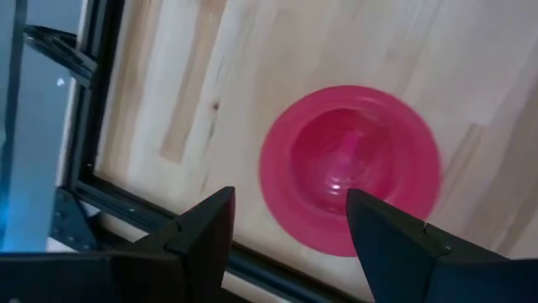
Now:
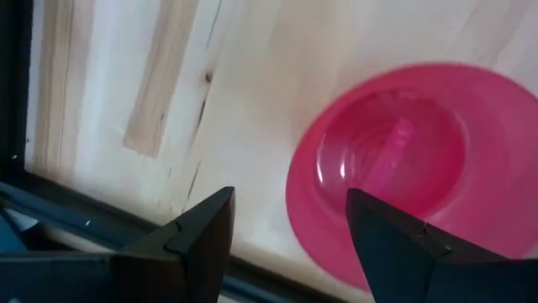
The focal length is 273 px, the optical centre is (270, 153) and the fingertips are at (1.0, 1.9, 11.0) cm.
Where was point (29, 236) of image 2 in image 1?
[93, 221]
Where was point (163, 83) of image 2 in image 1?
[187, 112]
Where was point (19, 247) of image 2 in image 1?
[85, 231]
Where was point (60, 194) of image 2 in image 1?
[114, 192]
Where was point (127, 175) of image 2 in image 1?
[161, 177]
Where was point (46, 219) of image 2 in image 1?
[105, 209]
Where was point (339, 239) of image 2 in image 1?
[318, 226]
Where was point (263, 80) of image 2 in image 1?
[252, 107]
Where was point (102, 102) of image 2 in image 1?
[147, 126]
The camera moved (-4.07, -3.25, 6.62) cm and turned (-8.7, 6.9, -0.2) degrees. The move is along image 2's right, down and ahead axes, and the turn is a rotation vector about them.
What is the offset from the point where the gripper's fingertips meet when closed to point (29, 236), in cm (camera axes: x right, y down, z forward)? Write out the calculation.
In image 1: (93, 221)
Lens distortion: small
With the camera's turn undone = (93, 221) rotated by (8.7, -6.9, 0.2) degrees = (48, 182)
Disparity in y = 182 − 236 = -54 px
Pixels from centre = 182 − 153 = 29 px
Depth = (focal length × move down − pixels from centre × move ahead) ÷ disparity = (273 × (-3.25) − 29 × 6.62) ÷ (-54) = (-887.25 − 191.98) ÷ (-54) = -1079.23 ÷ (-54) = 20.0 cm
Right of the camera ≈ -17.9 cm
Down from the camera ≈ 6.1 cm
From the fingertips = (right, down, depth) − fingertips = (-17.9, 6.1, 20.0) − (1.0, 1.9, 11.0) = (-18.9, 4.2, 9.0) cm
Between the fingers? no
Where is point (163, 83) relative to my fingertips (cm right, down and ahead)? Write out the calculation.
In image 1: (187, 112)
Lens distortion: small
With the camera's turn undone = (187, 112) rotated by (8.7, -6.9, 0.2) degrees = (146, 65)
Disparity in y = 65 − 83 = -18 px
Pixels from centre = 65 − 153 = -88 px
Depth = (focal length × move down − pixels from centre × move ahead) ÷ disparity = (273 × (-3.25) − (-88) × 6.62) ÷ (-18) = (-887.25 − (-582.56)) ÷ (-18) = -304.69 ÷ (-18) = 16.9 cm
Right of the camera = (x − centre x) × depth ÷ focal length = (163 − 270) × 16.9 ÷ 273 = -6.6 cm
Down from the camera = (y − centre y) × depth ÷ focal length = (83 − 153) × 16.9 ÷ 273 = -4.3 cm
From the fingertips = (right, down, depth) − fingertips = (-6.6, -4.3, 16.9) − (1.0, 1.9, 11.0) = (-7.6, -6.2, 5.9) cm
Between the fingers? no
